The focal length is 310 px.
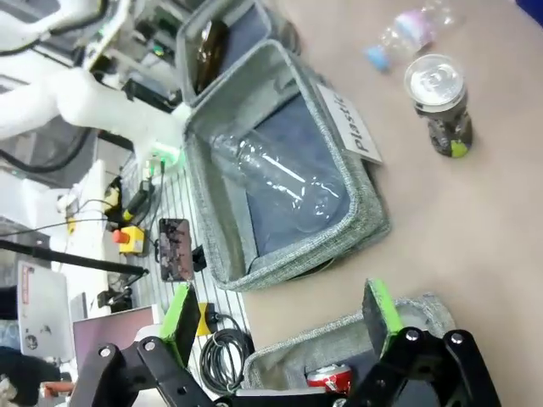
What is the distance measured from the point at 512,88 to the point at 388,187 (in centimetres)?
21.7

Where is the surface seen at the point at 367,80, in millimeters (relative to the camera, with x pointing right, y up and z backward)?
(140, 188, -408)

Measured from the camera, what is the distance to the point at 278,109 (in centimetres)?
47.8

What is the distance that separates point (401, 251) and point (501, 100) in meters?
0.231

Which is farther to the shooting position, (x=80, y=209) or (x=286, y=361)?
(x=80, y=209)

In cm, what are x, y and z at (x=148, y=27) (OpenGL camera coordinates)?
(-92.2, 136.6, -190.1)

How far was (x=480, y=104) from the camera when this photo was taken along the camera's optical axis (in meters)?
0.304

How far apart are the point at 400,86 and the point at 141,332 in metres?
0.759

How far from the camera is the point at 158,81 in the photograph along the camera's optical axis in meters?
2.221

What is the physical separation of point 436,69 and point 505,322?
0.263 metres

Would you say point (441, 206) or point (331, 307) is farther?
point (331, 307)

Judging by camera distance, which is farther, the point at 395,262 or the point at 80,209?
the point at 80,209

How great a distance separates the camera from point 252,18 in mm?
606

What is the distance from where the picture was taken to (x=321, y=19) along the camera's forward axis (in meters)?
0.490

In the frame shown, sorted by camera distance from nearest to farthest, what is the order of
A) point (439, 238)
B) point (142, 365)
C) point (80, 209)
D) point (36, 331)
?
point (142, 365), point (439, 238), point (36, 331), point (80, 209)

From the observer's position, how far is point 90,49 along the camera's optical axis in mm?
1984

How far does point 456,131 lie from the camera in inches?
10.52

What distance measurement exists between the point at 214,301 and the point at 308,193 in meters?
0.364

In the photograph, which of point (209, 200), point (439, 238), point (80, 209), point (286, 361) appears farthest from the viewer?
point (80, 209)

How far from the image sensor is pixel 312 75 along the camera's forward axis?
379 mm

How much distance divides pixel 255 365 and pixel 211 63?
57.7 centimetres

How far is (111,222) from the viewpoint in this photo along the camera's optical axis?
876 millimetres

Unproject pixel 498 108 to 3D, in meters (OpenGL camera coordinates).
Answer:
(0.276, 0.123, -0.289)
